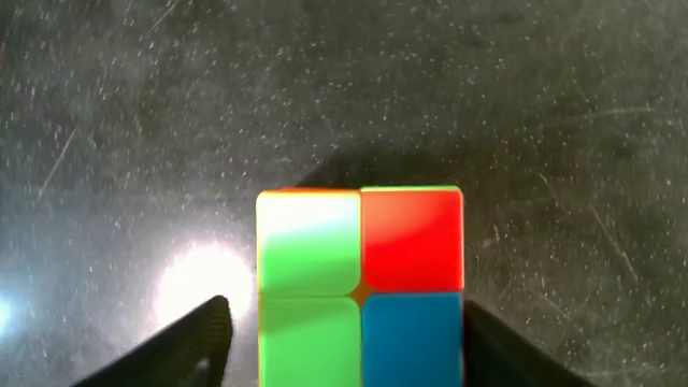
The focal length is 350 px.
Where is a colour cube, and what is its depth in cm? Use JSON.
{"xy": [361, 246], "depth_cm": 8.4}
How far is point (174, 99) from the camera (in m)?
0.135
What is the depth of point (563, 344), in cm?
13.5
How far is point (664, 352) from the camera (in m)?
0.134
